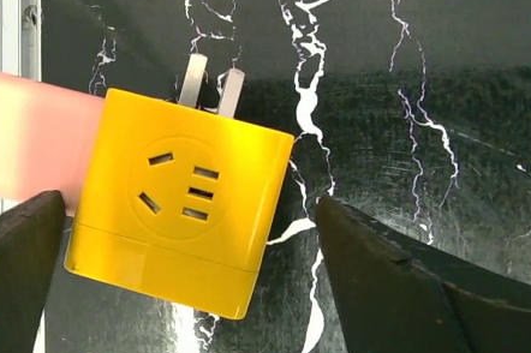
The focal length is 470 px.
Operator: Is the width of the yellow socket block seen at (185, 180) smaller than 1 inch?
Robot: No
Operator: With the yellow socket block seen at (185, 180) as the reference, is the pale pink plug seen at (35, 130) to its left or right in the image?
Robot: left
